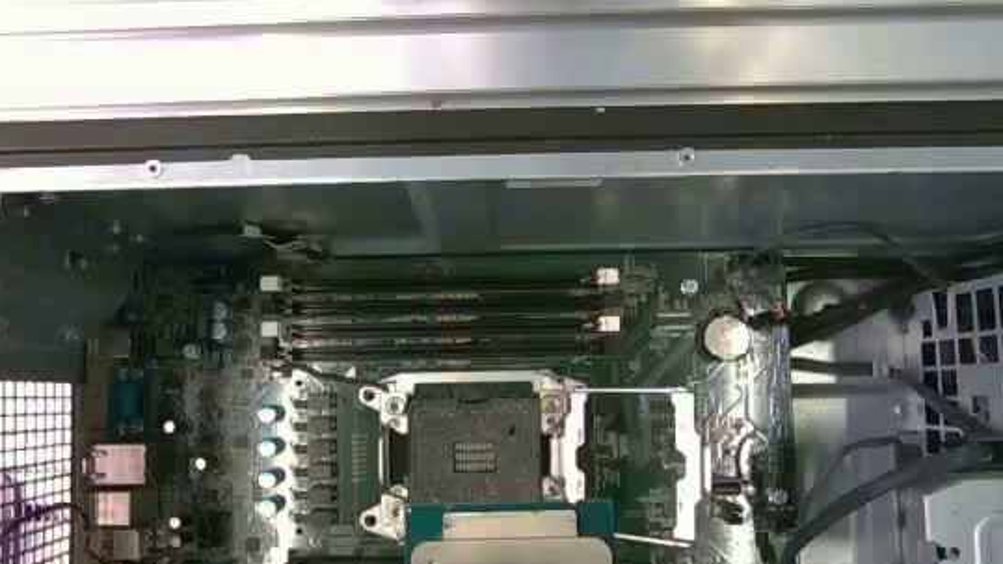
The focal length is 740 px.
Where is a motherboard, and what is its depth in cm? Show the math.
Pixel: (281, 399)
Edge pixels: (86, 466), (786, 461)
Size in the image = sqrt((786 - 86)^2 + (466 - 461)^2) = 700 px
Real size ≈ 30.1 cm
Distance = focal length * real size / size in the image = 740 * 30.1 / 700 = 31.8 cm
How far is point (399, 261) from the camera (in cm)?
33.7
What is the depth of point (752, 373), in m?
0.331
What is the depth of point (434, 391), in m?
0.332
